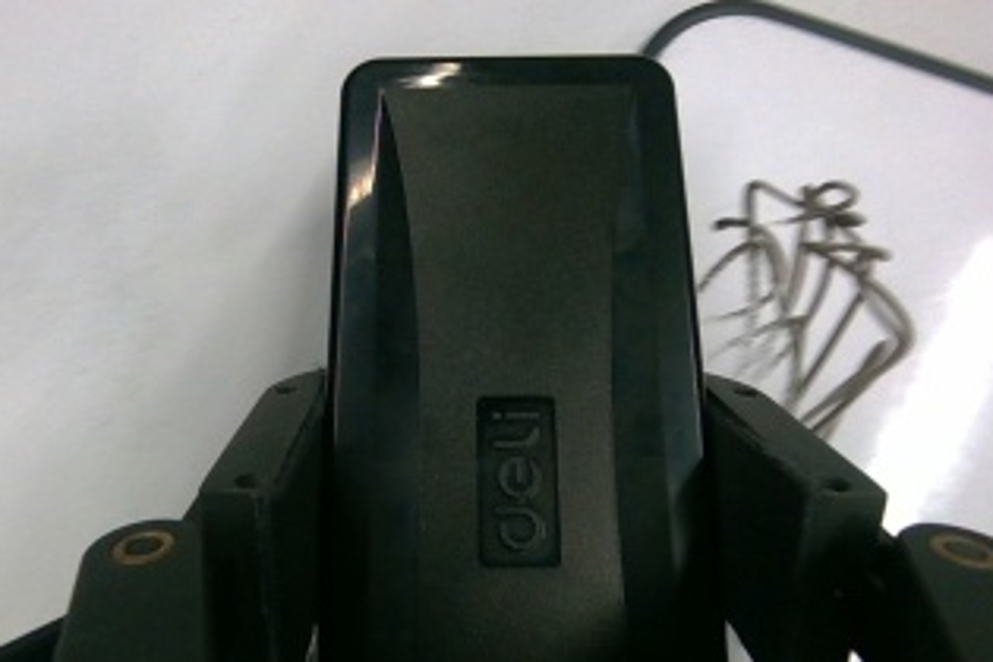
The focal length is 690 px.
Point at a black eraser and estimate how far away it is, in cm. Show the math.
Location: (512, 392)
Edges: (326, 406), (701, 406)
Span in pixels = 701 - 326 = 375 px
Real span ~ 4.3 cm
Distance from the camera = focal length * real span / span in pixels = 690 * 4.3 / 375 = 7.9 cm
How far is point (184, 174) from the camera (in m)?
0.14
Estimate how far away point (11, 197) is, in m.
0.15
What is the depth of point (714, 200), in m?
0.12
